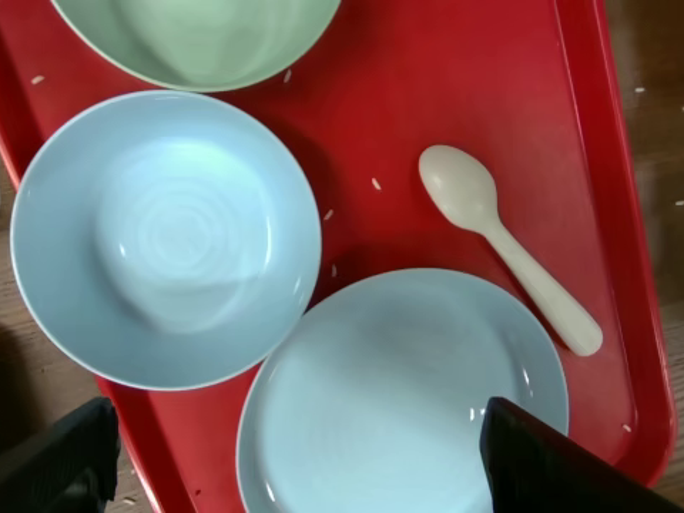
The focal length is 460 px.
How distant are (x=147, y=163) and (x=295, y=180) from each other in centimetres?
7.7

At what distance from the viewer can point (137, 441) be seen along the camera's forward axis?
0.720 feet

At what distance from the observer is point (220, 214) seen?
22.4 cm

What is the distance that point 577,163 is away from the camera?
0.898 feet

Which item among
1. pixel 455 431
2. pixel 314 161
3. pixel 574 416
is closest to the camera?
pixel 314 161

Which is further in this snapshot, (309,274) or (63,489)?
(309,274)

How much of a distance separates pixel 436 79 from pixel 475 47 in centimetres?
2.7

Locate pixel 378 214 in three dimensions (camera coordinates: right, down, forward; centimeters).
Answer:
(1.9, -2.2, 24.6)

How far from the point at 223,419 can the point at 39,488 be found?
18.5 centimetres

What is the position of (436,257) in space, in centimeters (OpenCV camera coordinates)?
(5.1, 0.0, 25.8)

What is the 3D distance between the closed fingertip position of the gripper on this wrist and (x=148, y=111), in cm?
14.4

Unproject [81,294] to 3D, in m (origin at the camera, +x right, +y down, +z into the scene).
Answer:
(-0.115, 0.017, 0.196)

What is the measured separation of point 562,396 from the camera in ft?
0.867

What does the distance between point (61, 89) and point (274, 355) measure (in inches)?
6.34

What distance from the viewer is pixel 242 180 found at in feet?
0.731

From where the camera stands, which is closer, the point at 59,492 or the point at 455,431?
the point at 59,492

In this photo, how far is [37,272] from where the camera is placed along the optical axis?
0.566 feet

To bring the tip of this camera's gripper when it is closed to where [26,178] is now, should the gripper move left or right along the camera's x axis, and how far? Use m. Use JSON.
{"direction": "left", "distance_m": 0.107}

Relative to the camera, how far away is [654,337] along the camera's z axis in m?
0.286

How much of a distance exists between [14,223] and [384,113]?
0.174 m

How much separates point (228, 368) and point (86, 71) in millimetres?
150

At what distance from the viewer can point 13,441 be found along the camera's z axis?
0.216 meters

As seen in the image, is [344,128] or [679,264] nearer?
[344,128]

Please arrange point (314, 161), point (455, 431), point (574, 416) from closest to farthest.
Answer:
point (314, 161) → point (455, 431) → point (574, 416)

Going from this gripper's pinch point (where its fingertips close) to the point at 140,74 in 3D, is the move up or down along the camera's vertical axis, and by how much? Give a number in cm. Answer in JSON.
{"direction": "up", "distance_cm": 10.4}

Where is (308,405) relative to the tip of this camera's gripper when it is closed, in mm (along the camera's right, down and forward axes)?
(-10, 47, 155)

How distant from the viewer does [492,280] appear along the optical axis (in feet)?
0.881
